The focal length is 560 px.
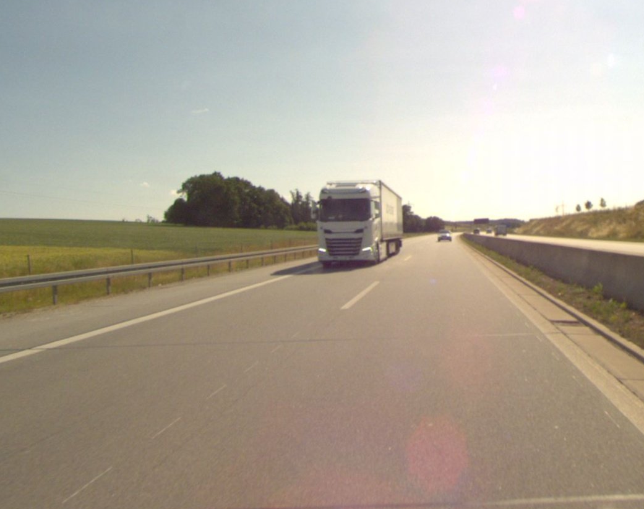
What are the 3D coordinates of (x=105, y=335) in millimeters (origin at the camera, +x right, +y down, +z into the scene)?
(-3514, 1384, 10890)

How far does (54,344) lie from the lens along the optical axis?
10225mm

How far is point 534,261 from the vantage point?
1859cm

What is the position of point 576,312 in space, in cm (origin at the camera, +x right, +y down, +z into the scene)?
(479, 110, 979)

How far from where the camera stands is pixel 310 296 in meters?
15.1

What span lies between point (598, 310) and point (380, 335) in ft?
13.3

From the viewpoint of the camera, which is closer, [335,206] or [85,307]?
[85,307]

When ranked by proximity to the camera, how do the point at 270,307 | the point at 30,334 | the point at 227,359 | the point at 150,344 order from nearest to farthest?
1. the point at 227,359
2. the point at 150,344
3. the point at 30,334
4. the point at 270,307

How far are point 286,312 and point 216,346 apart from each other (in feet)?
10.8

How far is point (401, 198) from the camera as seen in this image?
3870 cm

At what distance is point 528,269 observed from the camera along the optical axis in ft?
61.9

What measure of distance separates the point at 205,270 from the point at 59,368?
56.9 feet

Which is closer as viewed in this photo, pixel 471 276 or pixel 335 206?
pixel 471 276

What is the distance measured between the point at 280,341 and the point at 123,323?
14.4ft

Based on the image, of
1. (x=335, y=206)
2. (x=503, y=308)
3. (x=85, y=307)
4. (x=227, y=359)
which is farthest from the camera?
(x=335, y=206)

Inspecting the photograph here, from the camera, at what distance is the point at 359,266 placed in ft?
84.9

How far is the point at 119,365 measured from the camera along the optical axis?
8.30m

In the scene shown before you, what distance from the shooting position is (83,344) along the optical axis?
1018 cm

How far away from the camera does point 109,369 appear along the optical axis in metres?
8.07

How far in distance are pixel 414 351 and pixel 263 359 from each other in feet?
6.66

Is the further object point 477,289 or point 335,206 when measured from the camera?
point 335,206

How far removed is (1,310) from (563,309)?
1457 cm

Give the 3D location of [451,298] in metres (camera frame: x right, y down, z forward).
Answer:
(3.15, 1.04, 12.95)
